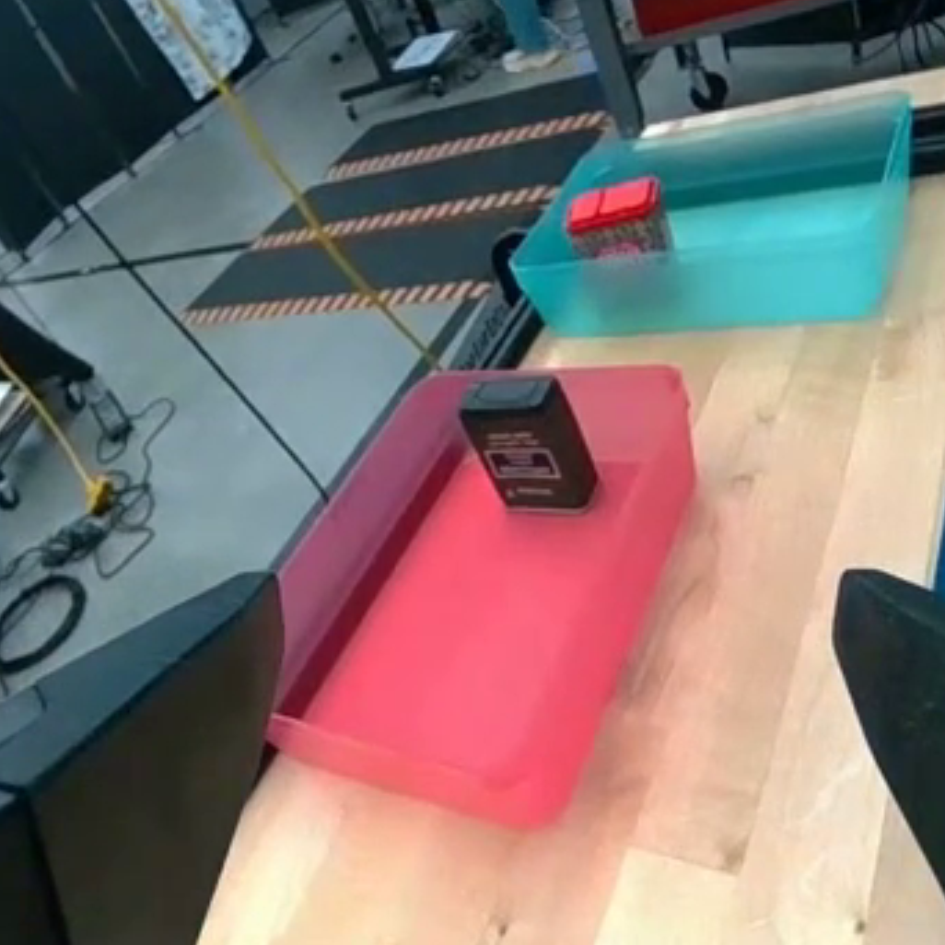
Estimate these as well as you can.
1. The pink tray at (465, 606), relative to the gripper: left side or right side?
Easy: left.
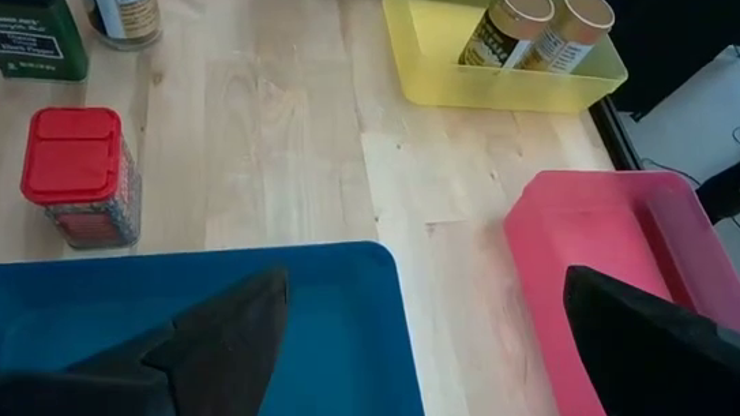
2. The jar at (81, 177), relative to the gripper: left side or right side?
Easy: left.
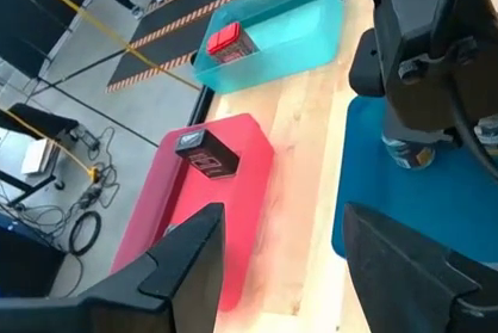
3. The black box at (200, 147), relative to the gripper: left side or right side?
Easy: left.
